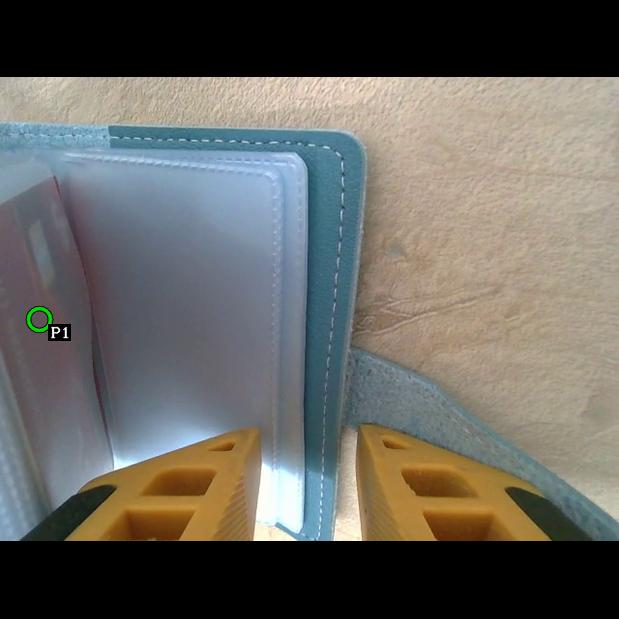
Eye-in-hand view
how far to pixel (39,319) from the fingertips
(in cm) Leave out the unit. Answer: 7
